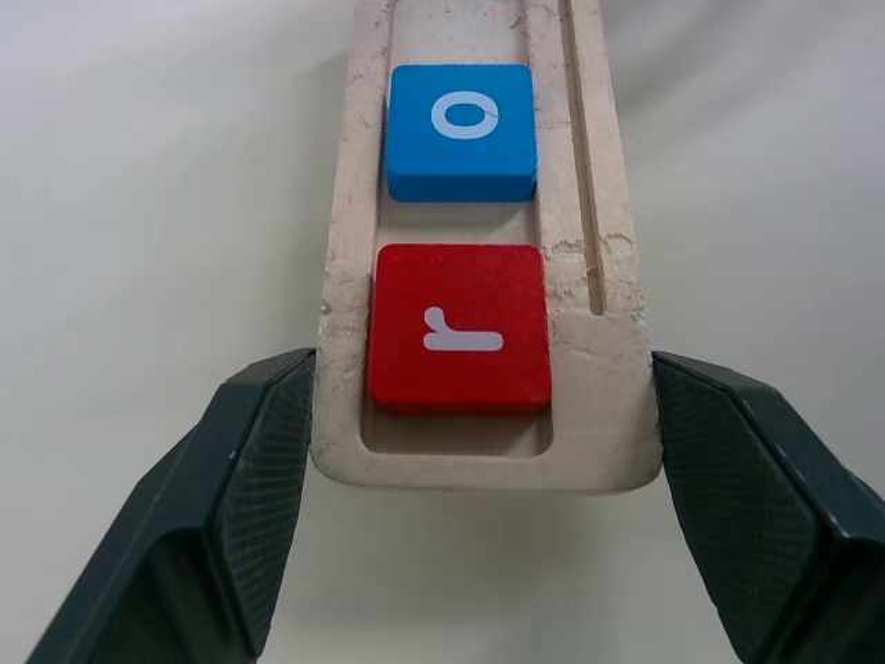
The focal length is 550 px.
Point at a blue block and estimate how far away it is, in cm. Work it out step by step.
Pixel: (462, 144)
Opposite edges: (387, 133), (534, 133)
Span in pixels = 534 − 387 = 147 px
Real span ≈ 3.0 cm
Distance = focal length × real span / span in pixels = 550 × 3.0 / 147 = 11.2 cm
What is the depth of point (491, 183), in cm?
11.0
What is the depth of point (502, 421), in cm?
9.6
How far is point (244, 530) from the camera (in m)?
0.07
